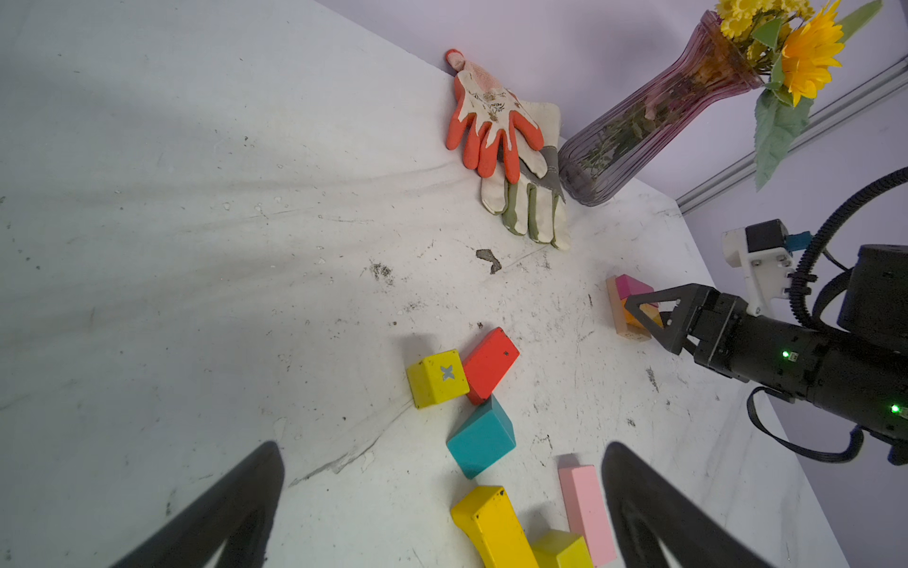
Scanning the image like a line of English text, which would you come to first, the yellow cube at column 436, row 375 or the pink block at column 584, row 503?
the yellow cube
If I'm facing the camera, should I look to my left or right of the yellow cube at column 436, row 375 to find the pink block at column 584, row 503?
left
